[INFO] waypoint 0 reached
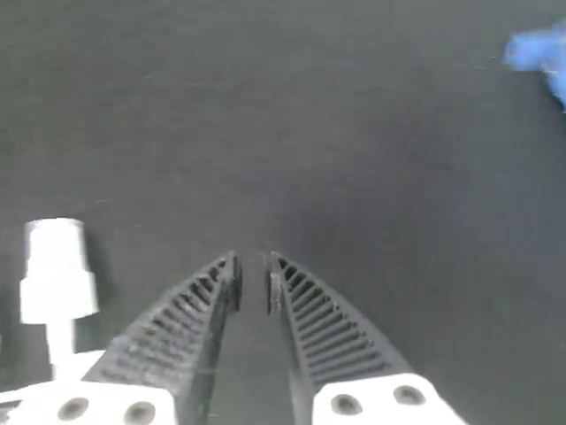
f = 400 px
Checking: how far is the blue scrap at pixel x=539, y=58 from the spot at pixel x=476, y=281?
5.9 in.
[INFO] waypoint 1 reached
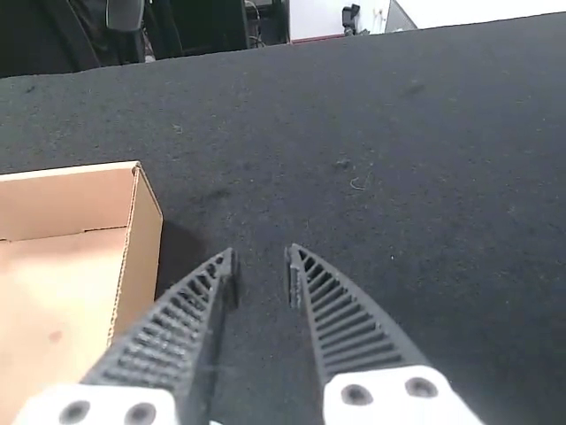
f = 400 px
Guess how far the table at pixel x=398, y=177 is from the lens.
10.3 in.
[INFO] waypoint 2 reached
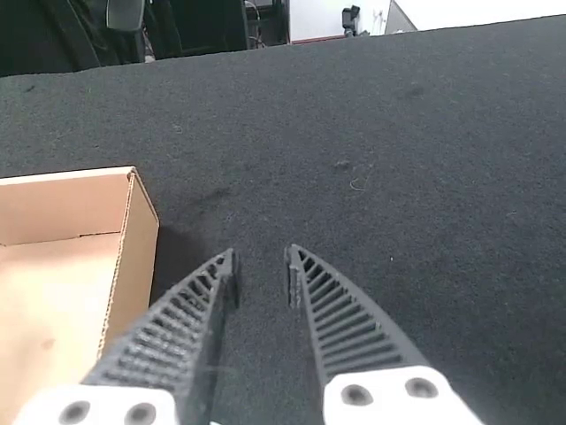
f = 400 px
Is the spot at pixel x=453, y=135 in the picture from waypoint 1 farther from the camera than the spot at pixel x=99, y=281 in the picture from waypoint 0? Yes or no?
Yes.
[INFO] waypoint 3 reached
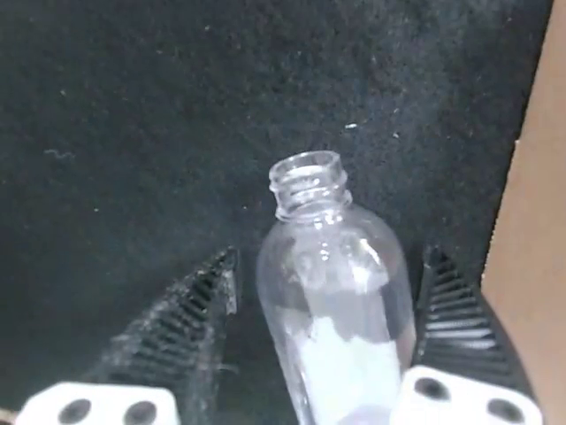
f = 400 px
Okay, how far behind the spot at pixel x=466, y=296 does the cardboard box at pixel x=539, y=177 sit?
1.3 in.
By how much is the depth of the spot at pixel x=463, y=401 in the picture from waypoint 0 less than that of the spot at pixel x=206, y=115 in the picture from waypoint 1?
5.1 in.
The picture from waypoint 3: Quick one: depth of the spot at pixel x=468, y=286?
4.1 in.
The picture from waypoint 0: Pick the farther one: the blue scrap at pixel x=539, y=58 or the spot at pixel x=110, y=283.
The blue scrap at pixel x=539, y=58.
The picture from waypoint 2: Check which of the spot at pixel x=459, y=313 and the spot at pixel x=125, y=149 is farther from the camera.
The spot at pixel x=125, y=149.
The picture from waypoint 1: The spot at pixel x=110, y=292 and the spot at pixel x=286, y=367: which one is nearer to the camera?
The spot at pixel x=286, y=367.
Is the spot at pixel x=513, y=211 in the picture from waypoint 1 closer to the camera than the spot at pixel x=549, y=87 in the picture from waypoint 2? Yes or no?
Yes.
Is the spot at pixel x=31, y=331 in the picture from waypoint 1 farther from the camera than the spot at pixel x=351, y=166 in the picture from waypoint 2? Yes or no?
No.
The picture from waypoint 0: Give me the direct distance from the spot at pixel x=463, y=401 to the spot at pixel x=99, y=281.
7.1 in.
